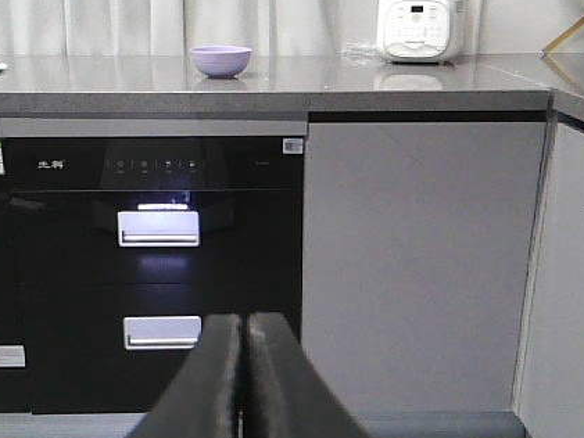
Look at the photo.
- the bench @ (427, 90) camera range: 1.32m.
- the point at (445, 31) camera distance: 1.62m.
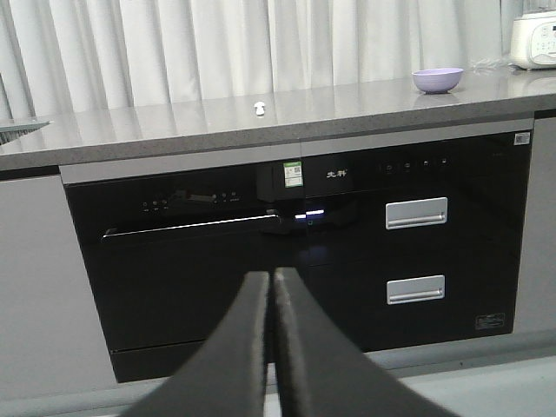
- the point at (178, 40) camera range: 1.55m.
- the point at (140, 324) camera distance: 1.19m.
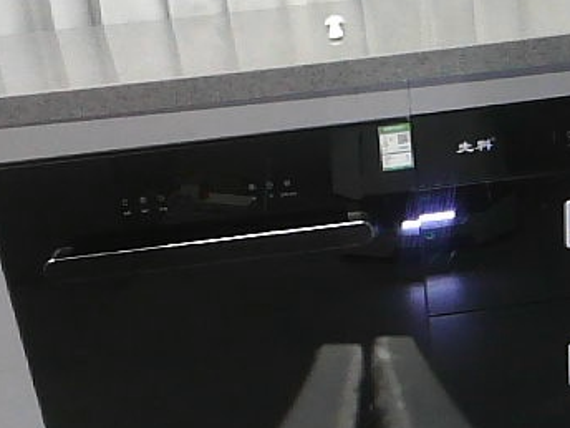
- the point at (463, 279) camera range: 1.19m.
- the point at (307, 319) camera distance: 1.21m.
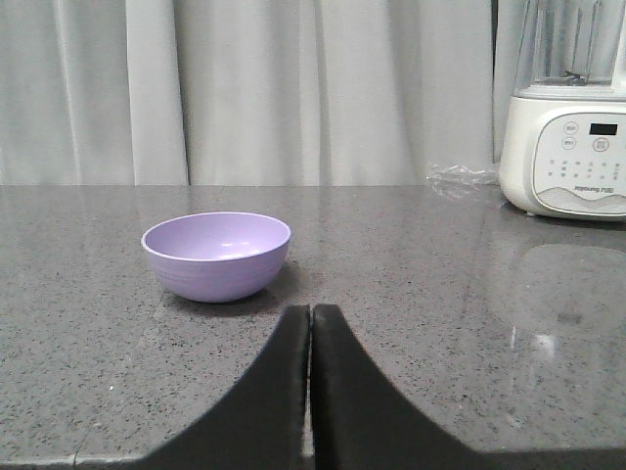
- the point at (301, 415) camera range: 0.07m.
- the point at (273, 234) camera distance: 0.48m.
